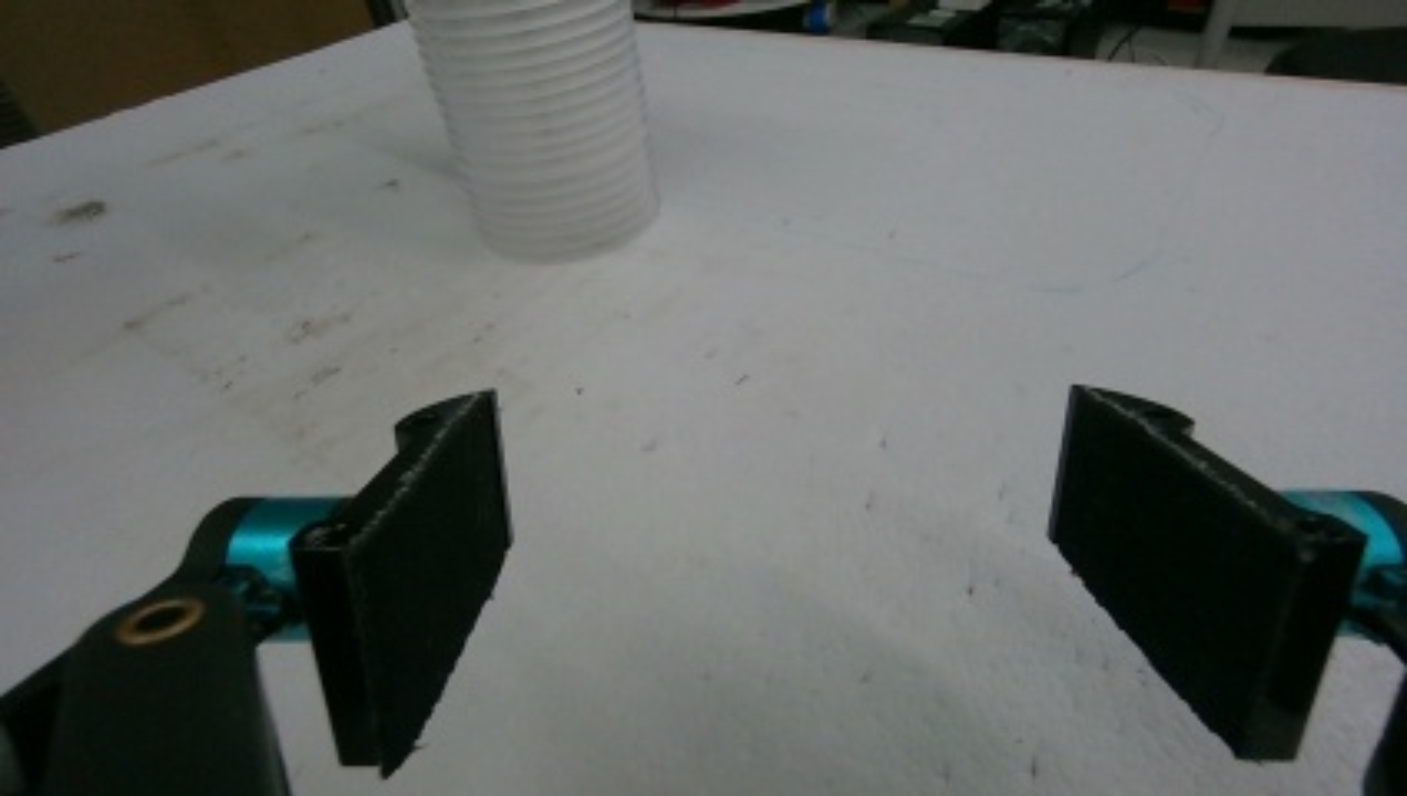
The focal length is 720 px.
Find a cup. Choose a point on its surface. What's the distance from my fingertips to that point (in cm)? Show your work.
Where the fingertips would meet: pixel (759, 439), depth ≈ 11.2 cm
Cup: pixel (539, 137), depth ≈ 22.7 cm
Forward = object depth - fingertip depth = 22.7 - 11.2 = 11.5 cm
Right of the fingertips ≈ -6.0 cm
Down from the fingertips ≈ -8.8 cm
Total distance = sqrt(forward^2 + right^2 + down^2) = sqrt(11.5^2 + (-6.0)^2 + (-8.8)^2) = 15.7 cm
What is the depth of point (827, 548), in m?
0.150
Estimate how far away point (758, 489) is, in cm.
16.4
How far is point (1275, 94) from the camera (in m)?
0.293
